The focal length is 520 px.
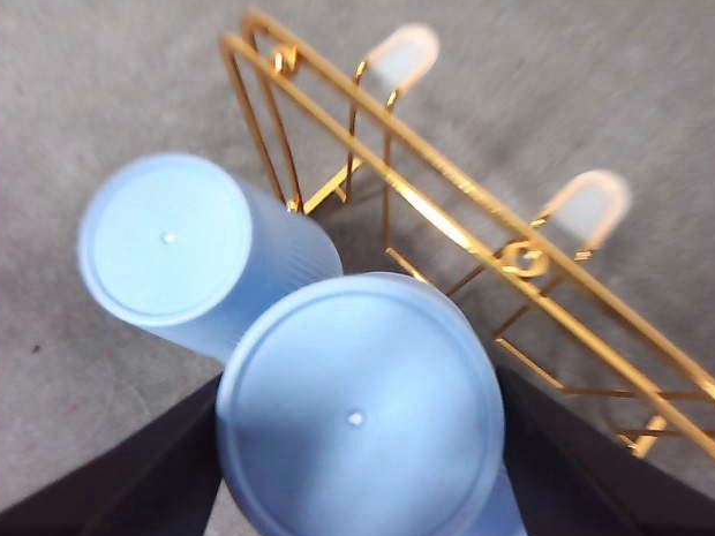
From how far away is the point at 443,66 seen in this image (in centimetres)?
34.6

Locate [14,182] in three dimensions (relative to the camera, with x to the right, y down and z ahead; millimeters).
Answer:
(-218, -54, 334)

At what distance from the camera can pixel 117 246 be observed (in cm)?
16.1

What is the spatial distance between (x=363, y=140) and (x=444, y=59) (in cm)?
8.0

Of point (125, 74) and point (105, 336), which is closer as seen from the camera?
point (105, 336)

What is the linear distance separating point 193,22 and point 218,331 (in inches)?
11.11

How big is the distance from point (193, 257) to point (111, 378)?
0.590 ft

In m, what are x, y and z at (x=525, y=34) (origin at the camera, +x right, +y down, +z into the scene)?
(0.113, -0.158, 0.350)

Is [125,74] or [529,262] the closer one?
[529,262]

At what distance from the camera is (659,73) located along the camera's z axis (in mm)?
338

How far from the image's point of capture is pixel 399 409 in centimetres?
10.4

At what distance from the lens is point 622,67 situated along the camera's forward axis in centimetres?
34.0

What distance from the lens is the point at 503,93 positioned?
33.8cm

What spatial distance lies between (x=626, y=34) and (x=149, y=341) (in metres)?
0.36

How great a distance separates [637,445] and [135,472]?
0.908ft

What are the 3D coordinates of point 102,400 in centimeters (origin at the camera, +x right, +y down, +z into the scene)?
(-14.4, 7.5, 29.7)

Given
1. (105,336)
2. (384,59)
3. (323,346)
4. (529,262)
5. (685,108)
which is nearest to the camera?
(323,346)

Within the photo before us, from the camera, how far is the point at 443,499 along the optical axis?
0.10 m

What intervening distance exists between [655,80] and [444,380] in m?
0.33

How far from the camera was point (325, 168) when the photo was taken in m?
0.33

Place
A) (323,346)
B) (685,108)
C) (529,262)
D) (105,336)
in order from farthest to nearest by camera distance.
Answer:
(685,108)
(105,336)
(529,262)
(323,346)

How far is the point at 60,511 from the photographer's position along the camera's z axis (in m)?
0.07
